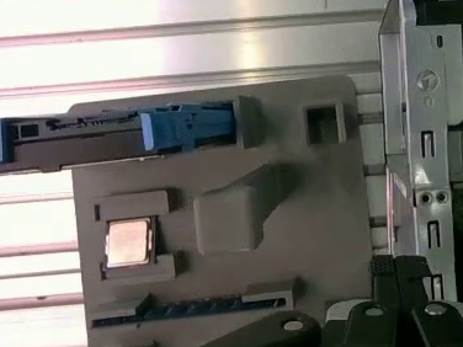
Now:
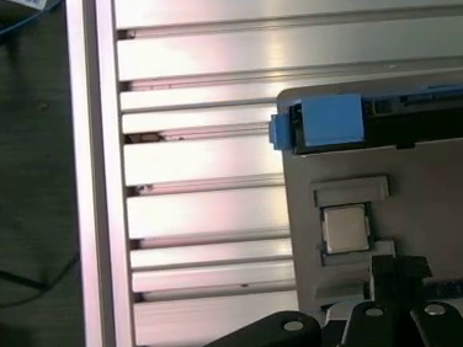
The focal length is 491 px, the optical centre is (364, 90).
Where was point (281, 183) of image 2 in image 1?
[72, 197]
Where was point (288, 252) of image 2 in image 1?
[79, 266]
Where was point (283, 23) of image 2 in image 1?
[80, 38]
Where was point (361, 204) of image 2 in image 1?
[146, 218]
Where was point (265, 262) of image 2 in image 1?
[57, 275]
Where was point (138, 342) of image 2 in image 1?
out of view
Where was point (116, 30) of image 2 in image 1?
out of view
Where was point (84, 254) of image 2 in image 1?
out of view
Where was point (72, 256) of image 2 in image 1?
hidden
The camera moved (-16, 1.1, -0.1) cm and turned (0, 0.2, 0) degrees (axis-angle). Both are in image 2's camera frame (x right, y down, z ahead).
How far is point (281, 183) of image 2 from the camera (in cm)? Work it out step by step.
Match in image 1: (72, 197)
Lens distortion: small
With the camera's turn undone = (72, 197) rotated by (0, -0.2, 0) degrees = (70, 197)
Shift in x = 70 - 281 = -211 px
Pixels from centre = 70 - 364 = -294 px
Depth = (focal length * move right - pixels from centre * move ahead) / shift = (491 * (-16) - (-294) * (-0.1)) / (-211) = (-7856 - 29.4) / (-211) = -7885.4 / (-211) = 37.4 cm
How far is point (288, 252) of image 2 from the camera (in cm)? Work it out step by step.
Match in image 1: (79, 266)
Lens distortion: small
With the camera's turn undone = (79, 266) rotated by (0, -0.2, 0) degrees = (77, 266)
Shift in x = 77 - 288 = -211 px
Pixels from centre = 77 - 364 = -287 px
Depth = (focal length * move right - pixels from centre * move ahead) / shift = (491 * (-16) - (-287) * (-0.1)) / (-211) = (-7856 - 28.7) / (-211) = -7884.7 / (-211) = 37.4 cm
